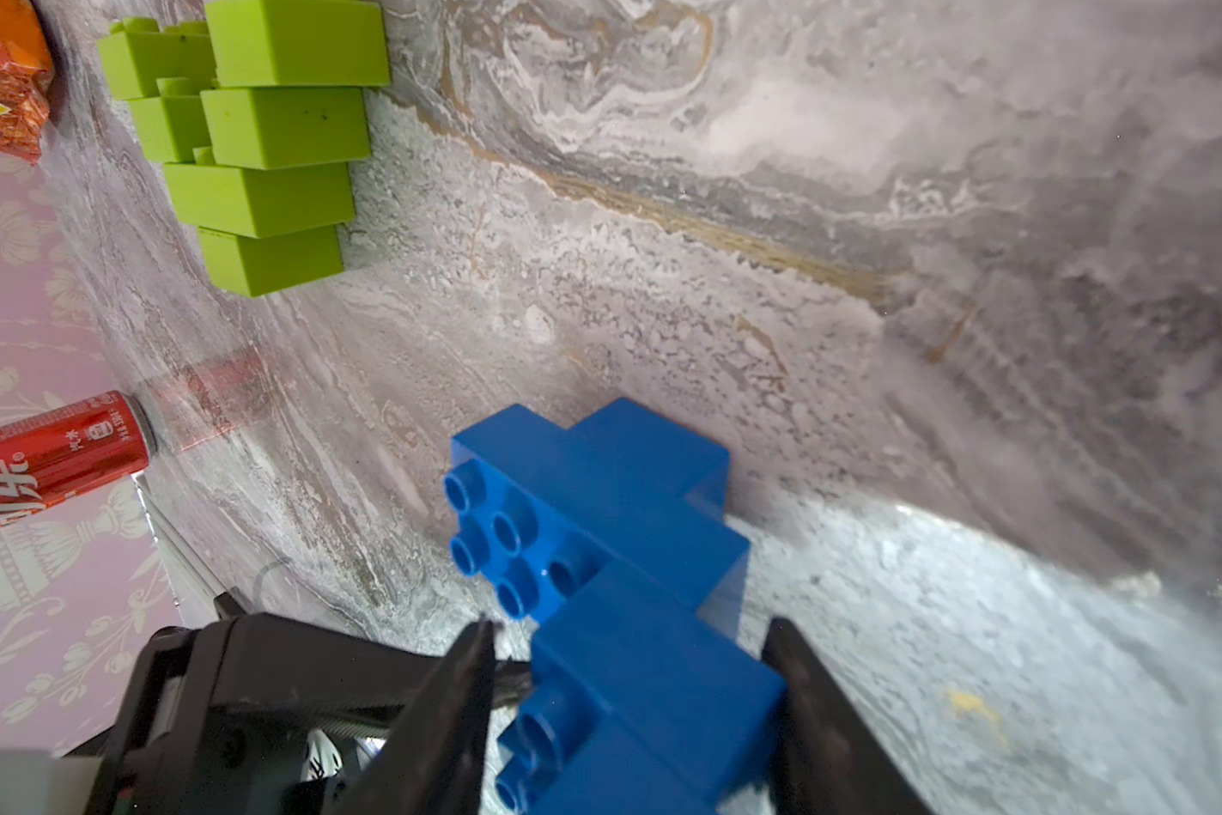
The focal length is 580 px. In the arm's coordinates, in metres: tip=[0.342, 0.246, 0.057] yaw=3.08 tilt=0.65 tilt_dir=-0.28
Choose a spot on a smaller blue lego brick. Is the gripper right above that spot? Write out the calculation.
Smaller blue lego brick: pixel (615, 805)
Going straight down, the gripper lands at: (622, 653)
Gap right in the image ≈ 0.015 m
Gap up in the image ≈ 0.007 m (as if seen from straight overhead; perspective puts the point's pixel below the landing spot)
Image right, in the arm's axes = (cos(yaw), sin(yaw)) = (cos(3.08), sin(3.08)) = (-0.998, 0.062)
Image up, in the arm's axes = (-sin(yaw), cos(yaw)) = (-0.062, -0.998)
Move = gap right * image right + gap up * image up = 0.015 * (-0.998, 0.062) + 0.007 * (-0.062, -0.998) = (-0.015, -0.006) m
Goal = tip + move = (0.342, 0.246) + (-0.015, -0.006) = (0.327, 0.240) m
Length of the move = sqrt((-0.015)^2 + (-0.006)^2) = 0.016 m
Lined up (within 0.02 m)? 0.016 < 0.02, so yes
